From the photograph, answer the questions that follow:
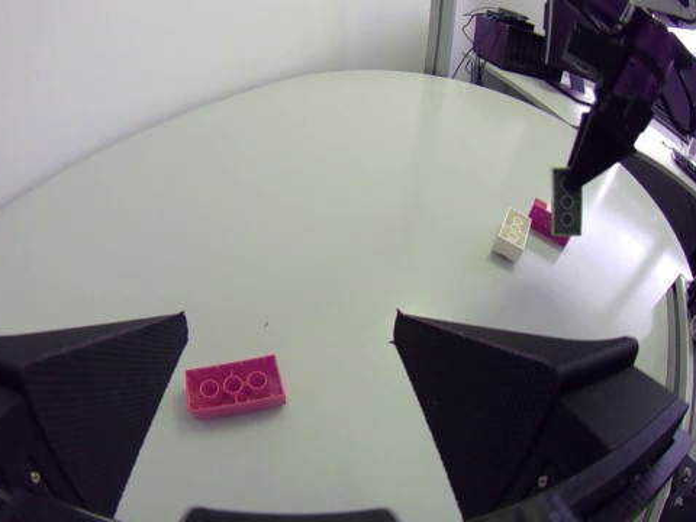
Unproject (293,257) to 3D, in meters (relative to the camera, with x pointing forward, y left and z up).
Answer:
(0.304, 0.050, 0.003)

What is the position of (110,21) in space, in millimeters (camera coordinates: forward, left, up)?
(321, 366, 391)

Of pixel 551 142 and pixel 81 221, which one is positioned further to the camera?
pixel 551 142

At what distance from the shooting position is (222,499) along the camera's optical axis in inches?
6.19

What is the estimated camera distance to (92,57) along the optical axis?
335 millimetres

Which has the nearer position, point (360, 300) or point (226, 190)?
point (360, 300)

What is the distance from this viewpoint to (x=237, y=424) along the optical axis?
0.641 feet

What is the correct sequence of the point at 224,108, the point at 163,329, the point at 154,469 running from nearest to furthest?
the point at 163,329 < the point at 154,469 < the point at 224,108

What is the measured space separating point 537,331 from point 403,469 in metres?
0.172

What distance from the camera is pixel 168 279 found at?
27.0 centimetres

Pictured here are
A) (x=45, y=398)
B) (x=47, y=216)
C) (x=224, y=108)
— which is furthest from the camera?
(x=224, y=108)

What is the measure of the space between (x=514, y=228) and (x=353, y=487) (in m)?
0.295

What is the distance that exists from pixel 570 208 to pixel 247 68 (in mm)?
665

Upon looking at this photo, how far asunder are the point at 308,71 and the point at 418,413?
817 millimetres

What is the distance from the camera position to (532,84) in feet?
3.185

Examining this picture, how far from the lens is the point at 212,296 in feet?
0.867

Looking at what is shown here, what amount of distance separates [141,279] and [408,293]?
0.246 m

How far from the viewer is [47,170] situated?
370 mm

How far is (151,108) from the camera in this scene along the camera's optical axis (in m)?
0.485

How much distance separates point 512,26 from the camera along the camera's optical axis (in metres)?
0.885

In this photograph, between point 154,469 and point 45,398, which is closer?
point 45,398

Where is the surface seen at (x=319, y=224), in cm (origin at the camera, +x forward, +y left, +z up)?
(33.9, 2.9, 3.8)

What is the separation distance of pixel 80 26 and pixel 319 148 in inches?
17.73
